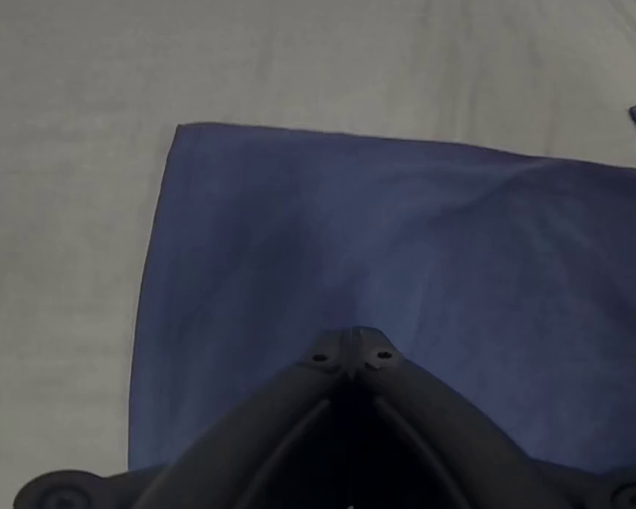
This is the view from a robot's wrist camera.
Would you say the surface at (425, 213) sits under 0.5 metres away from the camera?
yes
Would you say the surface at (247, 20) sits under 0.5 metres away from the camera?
yes
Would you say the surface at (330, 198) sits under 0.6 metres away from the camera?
yes
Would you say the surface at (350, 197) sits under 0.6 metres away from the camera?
yes
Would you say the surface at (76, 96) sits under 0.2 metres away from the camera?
no
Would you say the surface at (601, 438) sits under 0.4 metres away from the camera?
yes
